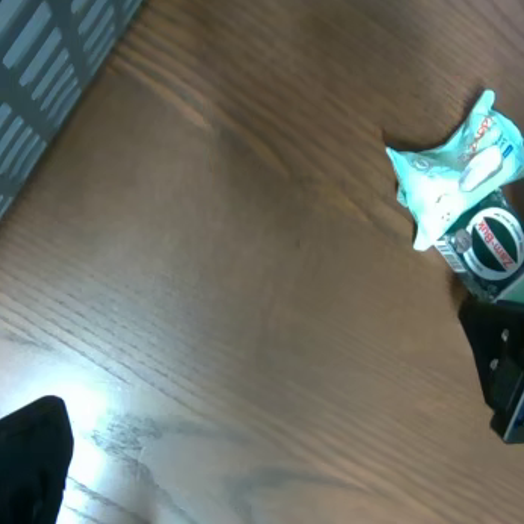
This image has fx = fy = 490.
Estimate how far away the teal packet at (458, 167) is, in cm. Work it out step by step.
Physical size ~ 10.7 cm
Endpoints: (401, 202), (520, 132)
Apparent size = sqrt((520 - 401)**2 + (202 - 132)**2) = 138 px
Distance from the camera = focal length * physical size / apparent size = 490 * 10.7 / 138 = 38.0 cm
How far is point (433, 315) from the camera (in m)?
0.39
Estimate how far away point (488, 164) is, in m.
0.36
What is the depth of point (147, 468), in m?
0.34
